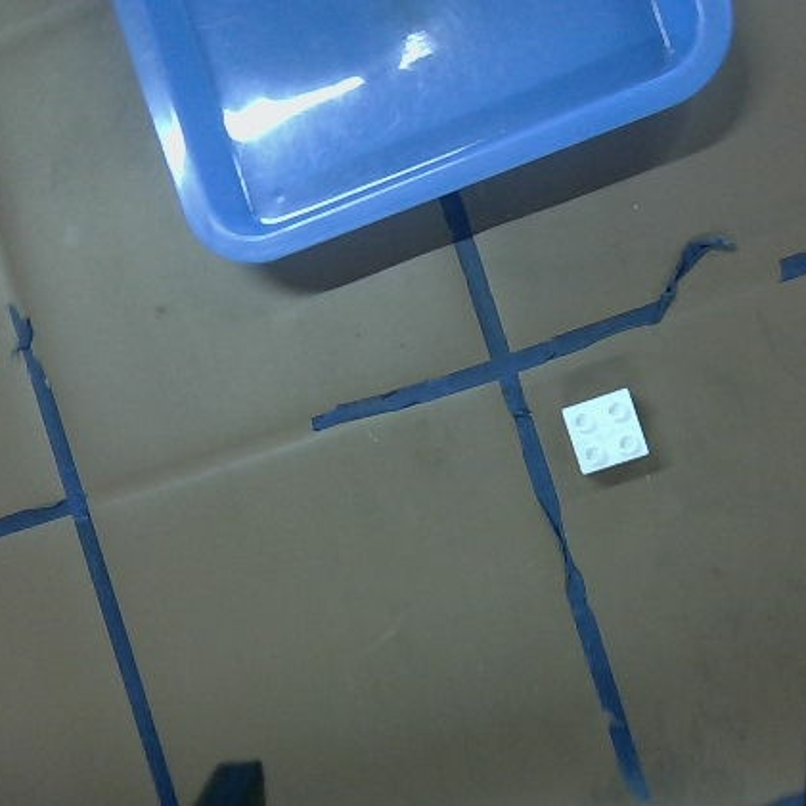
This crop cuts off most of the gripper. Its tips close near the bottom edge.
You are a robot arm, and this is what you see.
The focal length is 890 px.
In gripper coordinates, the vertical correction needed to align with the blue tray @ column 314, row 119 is 20 cm up.
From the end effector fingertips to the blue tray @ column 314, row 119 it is 38 cm.
